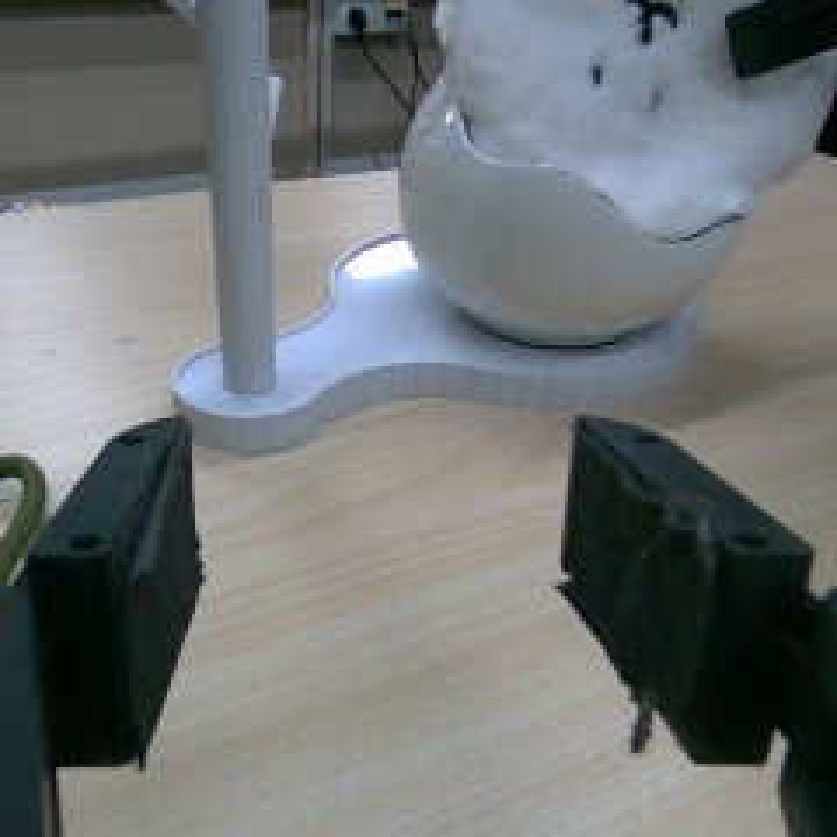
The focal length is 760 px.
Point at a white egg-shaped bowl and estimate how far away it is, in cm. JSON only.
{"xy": [535, 252], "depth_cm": 26.4}
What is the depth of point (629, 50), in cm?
27.2
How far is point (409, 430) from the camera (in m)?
0.282
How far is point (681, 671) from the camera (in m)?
0.076
